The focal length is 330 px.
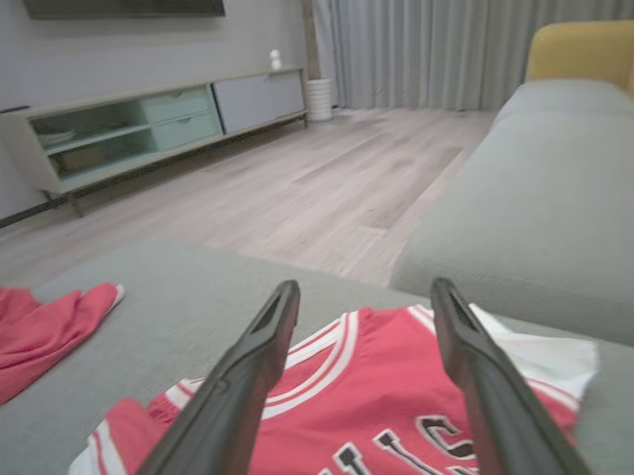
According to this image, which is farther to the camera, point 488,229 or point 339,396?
point 488,229

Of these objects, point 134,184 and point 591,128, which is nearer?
point 591,128

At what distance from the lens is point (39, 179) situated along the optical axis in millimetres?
1728

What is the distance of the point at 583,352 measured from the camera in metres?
0.205

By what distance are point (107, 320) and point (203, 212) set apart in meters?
1.307

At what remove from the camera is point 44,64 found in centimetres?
179.4

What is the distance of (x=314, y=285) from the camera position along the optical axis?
1.246 feet

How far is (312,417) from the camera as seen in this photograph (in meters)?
0.208

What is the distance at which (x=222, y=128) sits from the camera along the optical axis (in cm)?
232.0

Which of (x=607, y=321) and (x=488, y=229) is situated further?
(x=488, y=229)

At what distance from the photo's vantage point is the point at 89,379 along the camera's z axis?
0.292 m

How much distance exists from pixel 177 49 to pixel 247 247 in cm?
178.9

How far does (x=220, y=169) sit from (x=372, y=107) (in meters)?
2.134

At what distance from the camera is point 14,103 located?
1.721m

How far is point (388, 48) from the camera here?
10.851ft

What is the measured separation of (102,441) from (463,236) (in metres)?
0.461

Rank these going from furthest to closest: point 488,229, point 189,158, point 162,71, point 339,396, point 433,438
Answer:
1. point 189,158
2. point 162,71
3. point 488,229
4. point 339,396
5. point 433,438

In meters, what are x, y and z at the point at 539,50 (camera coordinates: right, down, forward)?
(1.425, -1.216, 1.988)

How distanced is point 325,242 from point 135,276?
0.822 meters

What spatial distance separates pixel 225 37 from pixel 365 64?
151.9 cm

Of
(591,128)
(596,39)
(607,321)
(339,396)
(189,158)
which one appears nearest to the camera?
(339,396)

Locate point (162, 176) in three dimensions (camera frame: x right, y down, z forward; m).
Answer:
(-0.973, -0.384, 2.242)

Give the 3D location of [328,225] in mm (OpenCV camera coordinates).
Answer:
(49, -46, 1339)
